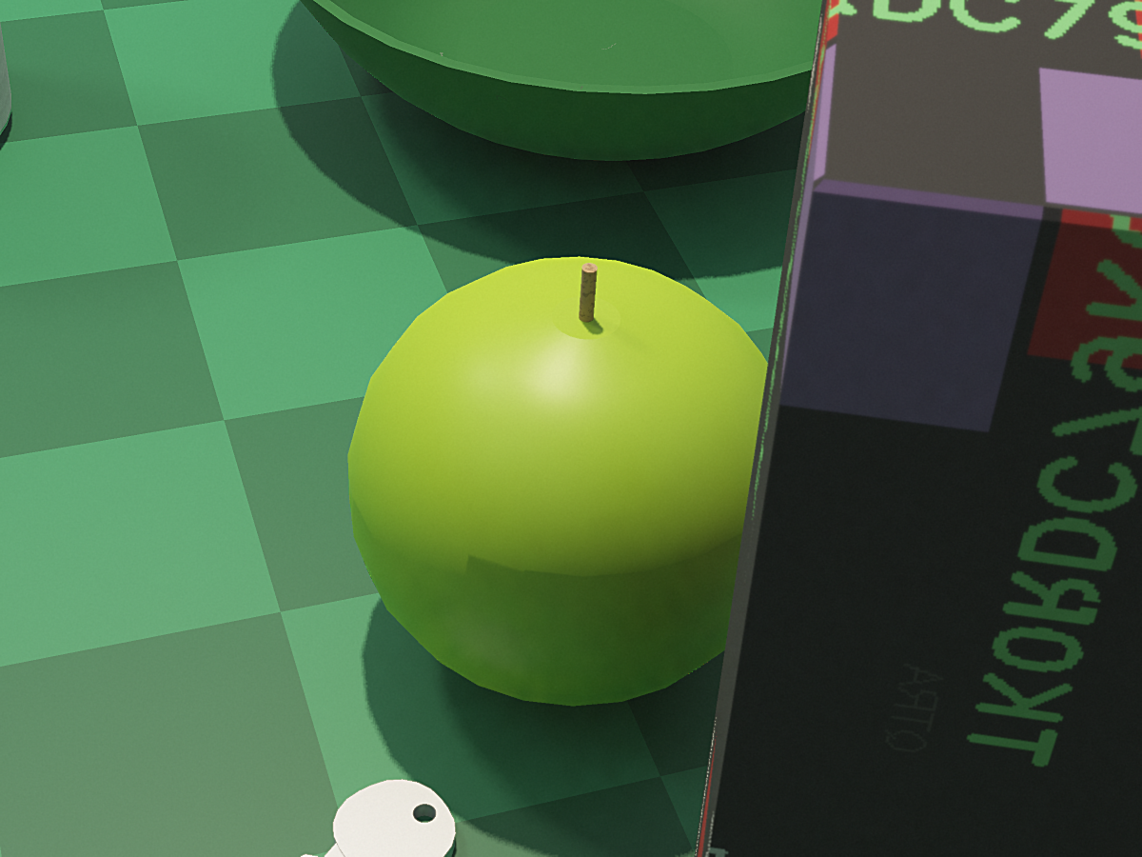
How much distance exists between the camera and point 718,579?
1.093 ft

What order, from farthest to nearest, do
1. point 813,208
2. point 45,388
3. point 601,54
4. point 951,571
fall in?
point 601,54 → point 45,388 → point 951,571 → point 813,208

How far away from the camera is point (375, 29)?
1.473ft

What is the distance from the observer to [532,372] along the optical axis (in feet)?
1.076

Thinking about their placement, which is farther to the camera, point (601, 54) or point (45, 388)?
point (601, 54)

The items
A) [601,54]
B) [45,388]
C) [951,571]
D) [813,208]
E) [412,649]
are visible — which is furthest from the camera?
[601,54]

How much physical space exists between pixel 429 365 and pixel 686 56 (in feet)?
0.704

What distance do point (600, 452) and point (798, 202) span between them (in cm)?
10.8

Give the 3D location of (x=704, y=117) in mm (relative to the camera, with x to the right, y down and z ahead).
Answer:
(29, -67, 448)

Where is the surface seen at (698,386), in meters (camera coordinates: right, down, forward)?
(0.021, -0.007, 0.332)

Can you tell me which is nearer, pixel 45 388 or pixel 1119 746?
pixel 1119 746

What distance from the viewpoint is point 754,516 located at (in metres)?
0.234

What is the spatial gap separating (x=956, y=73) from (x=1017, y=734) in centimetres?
7.1

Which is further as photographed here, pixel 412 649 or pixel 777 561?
pixel 412 649

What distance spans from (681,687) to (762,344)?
0.332 ft

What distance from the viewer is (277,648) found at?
1.233 feet

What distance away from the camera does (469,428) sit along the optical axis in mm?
326

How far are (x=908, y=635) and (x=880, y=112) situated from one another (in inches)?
2.19

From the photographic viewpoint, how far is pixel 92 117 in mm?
500

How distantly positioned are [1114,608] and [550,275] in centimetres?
16.1

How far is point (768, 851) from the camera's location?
23.5 cm

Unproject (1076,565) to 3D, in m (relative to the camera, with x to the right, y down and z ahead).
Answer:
(0.049, 0.013, 0.199)

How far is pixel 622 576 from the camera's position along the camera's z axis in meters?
0.325
